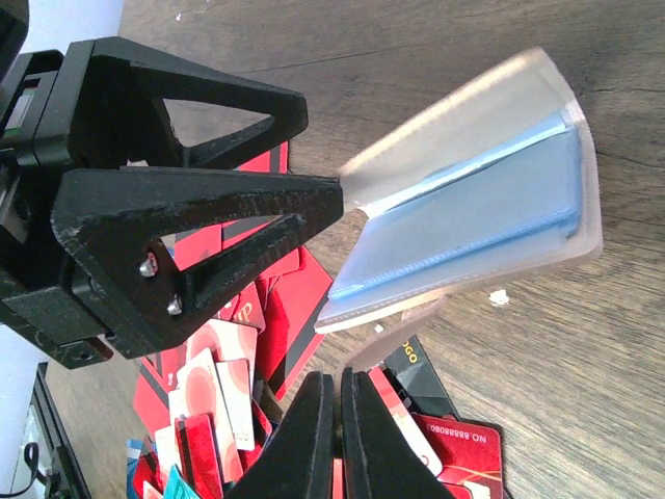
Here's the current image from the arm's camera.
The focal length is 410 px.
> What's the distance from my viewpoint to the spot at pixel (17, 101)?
The camera is 123 mm from the spot at pixel (17, 101).
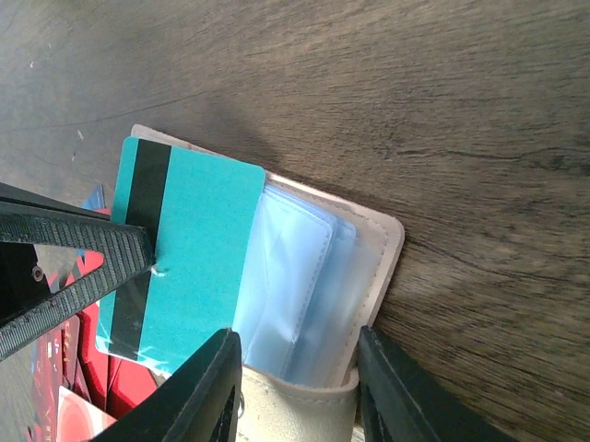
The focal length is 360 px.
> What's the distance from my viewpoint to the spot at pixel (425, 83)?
The camera is 92 mm from the spot at pixel (425, 83).
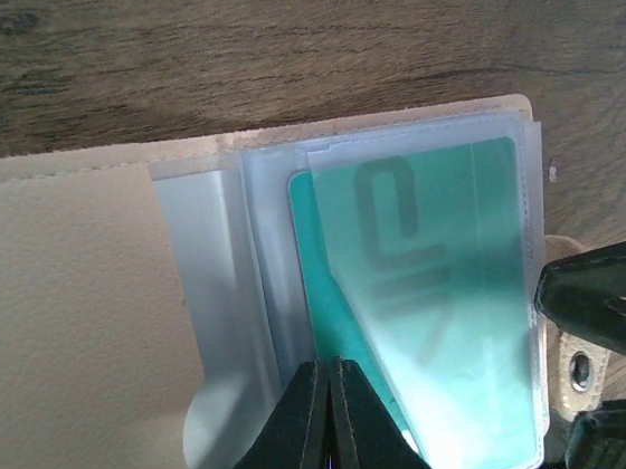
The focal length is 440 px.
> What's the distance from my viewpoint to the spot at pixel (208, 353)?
The camera is 85 mm from the spot at pixel (208, 353).
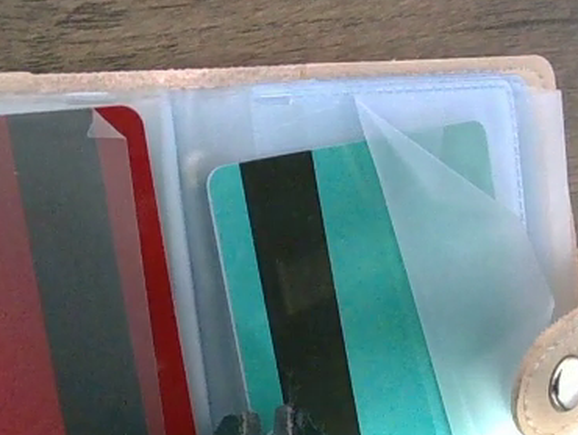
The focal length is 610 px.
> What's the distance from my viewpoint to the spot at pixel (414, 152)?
The camera is 105 mm from the spot at pixel (414, 152).
